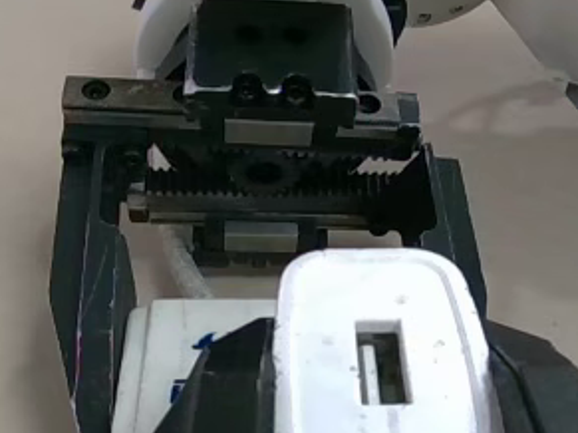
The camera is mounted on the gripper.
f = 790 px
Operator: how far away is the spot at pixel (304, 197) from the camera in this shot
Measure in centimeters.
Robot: Close to 19.5 cm.
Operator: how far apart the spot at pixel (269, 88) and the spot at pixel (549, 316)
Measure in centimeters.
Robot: About 10.3 cm apart.
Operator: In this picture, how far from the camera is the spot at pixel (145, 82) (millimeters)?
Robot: I'd estimate 179 mm.
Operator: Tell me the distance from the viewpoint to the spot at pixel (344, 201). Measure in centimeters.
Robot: Somewhere near 19.4 cm.
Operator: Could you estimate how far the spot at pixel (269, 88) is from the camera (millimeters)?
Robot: That's 164 mm.
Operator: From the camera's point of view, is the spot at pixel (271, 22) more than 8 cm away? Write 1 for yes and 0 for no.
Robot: 1
